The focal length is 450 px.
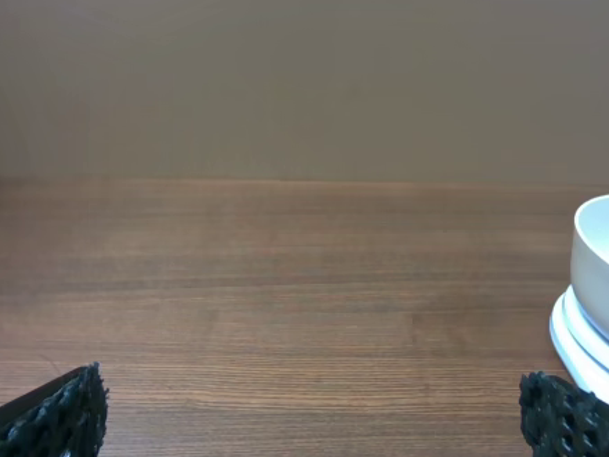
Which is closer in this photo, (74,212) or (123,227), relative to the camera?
(123,227)

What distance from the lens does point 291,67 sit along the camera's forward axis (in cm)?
55.0

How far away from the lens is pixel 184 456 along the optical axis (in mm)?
264

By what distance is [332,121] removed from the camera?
0.58 metres

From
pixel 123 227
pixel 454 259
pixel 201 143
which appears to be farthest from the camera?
pixel 201 143

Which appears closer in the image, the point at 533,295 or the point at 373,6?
the point at 533,295

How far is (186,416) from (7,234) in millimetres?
335

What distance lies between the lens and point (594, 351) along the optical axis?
288 millimetres

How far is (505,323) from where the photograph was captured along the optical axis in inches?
14.18

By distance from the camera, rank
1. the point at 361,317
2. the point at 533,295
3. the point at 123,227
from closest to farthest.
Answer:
the point at 361,317 → the point at 533,295 → the point at 123,227

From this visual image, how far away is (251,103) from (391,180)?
0.693 ft

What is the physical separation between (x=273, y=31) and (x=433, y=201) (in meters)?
0.28

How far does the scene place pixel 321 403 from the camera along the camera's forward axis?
0.29 metres

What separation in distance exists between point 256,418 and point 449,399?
0.421 feet

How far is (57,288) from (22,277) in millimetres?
43

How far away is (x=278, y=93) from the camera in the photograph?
0.56m

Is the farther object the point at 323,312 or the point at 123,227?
the point at 123,227

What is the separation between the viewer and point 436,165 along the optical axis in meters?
0.60

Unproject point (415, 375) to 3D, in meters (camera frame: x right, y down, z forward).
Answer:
(0.080, 0.105, 0.314)

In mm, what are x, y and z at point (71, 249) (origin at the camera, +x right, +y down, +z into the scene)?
(-235, 22, 463)

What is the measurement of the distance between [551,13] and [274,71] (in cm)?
33.0

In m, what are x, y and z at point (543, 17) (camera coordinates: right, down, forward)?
(0.278, -0.245, 0.509)

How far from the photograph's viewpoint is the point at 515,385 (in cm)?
30.4
